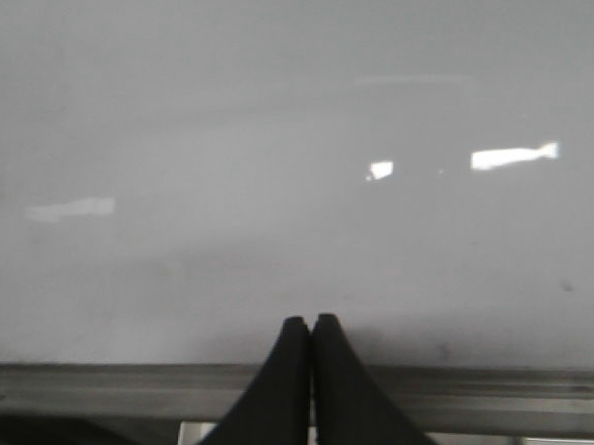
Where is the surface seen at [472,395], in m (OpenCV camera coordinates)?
(0.051, 0.050, 0.145)

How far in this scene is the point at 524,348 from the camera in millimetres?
150

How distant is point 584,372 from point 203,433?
13.4cm

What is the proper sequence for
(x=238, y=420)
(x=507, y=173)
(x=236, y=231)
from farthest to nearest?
(x=236, y=231) > (x=507, y=173) > (x=238, y=420)

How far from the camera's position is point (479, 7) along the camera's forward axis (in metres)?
0.157

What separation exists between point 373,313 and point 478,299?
0.110 ft

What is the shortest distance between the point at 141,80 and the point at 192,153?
3.3 cm

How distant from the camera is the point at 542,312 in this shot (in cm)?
15.1

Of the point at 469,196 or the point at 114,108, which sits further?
the point at 114,108

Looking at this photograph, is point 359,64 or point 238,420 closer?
point 238,420

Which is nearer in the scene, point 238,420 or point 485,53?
point 238,420

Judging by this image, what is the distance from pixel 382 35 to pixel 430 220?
0.063 m

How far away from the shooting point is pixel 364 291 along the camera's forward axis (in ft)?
0.547

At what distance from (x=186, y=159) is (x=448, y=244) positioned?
9.4 centimetres

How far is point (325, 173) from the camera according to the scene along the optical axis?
0.540ft

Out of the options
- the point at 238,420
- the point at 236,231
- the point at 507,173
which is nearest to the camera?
the point at 238,420

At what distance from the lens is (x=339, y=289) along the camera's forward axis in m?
0.169

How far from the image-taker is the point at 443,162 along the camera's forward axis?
157mm

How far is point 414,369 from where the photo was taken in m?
0.155

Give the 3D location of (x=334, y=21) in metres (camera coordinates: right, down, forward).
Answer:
(0.012, -0.067, 0.166)

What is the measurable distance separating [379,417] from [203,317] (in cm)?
11.5

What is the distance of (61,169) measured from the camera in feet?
0.616

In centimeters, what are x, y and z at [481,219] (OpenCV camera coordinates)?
(5.8, -0.1, 15.6)
